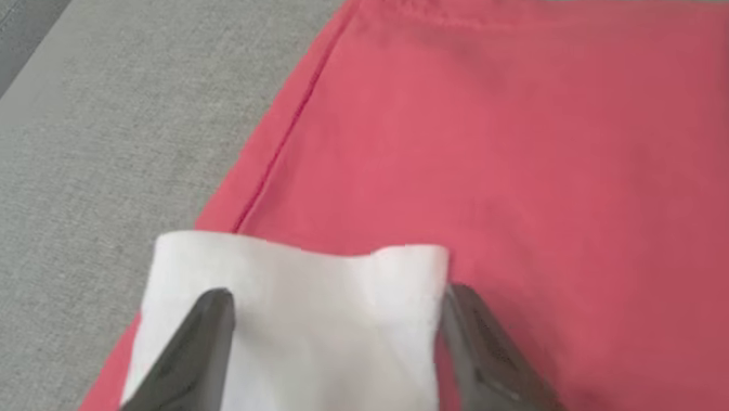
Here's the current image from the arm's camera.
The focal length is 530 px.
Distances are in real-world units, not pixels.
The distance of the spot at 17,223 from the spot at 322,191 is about 0.137 m.
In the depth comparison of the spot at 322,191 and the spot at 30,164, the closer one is the spot at 322,191.
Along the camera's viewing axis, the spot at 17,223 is 0.200 m out.
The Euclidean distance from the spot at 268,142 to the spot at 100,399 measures 0.086 m.
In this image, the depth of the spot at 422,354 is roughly 0.103 m.
